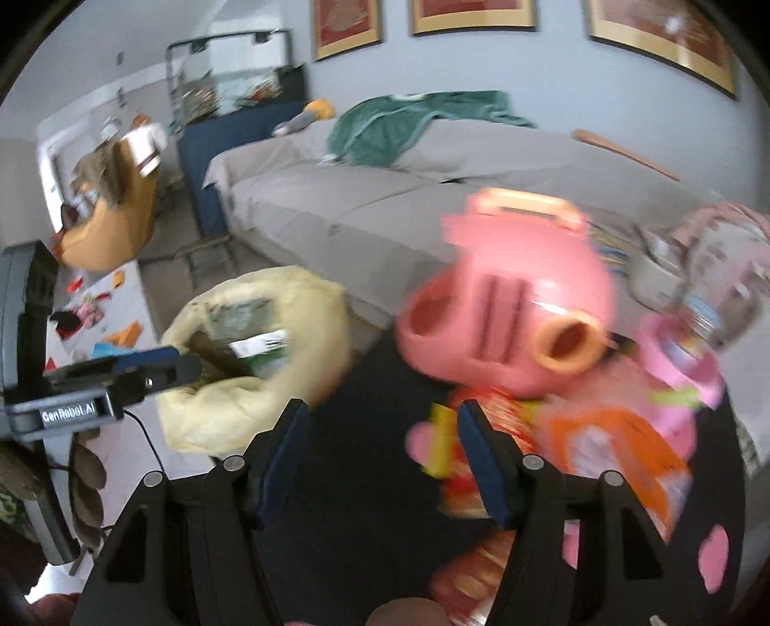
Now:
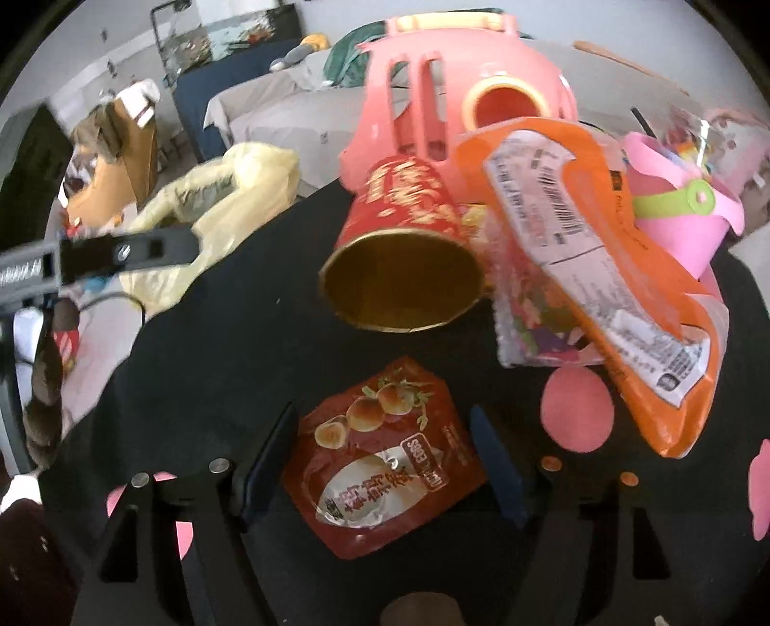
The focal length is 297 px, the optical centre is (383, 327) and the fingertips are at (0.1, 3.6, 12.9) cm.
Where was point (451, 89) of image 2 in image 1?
[530, 319]
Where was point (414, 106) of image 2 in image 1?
[496, 328]
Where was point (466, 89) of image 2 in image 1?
[540, 321]
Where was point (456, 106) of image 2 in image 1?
[530, 335]
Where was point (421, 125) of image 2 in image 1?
[499, 345]
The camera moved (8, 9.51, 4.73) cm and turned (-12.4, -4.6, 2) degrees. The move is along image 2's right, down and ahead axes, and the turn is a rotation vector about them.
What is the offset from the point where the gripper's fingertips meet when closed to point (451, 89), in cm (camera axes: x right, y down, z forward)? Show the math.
Match in image 1: (530, 319)
Lens distortion: too large to triangulate
Depth ≈ 13.5 cm
Right of the camera ≈ 4.2 cm
Down from the camera ≈ -14.6 cm
From the fingertips = (right, down, depth) − fingertips = (4.2, -14.6, 13.5) − (0.1, 3.6, 12.9) = (4.1, -18.2, 0.6) cm
Between the fingers? no
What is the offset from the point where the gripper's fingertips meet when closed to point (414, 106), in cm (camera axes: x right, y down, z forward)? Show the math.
Match in image 1: (496, 328)
Lens distortion: too large to triangulate
Depth ≈ 15.3 cm
Right of the camera ≈ 2.0 cm
Down from the camera ≈ -14.3 cm
From the fingertips = (right, down, depth) − fingertips = (2.0, -14.3, 15.3) − (0.1, 3.6, 12.9) = (1.9, -17.9, 2.4) cm
Between the fingers? no
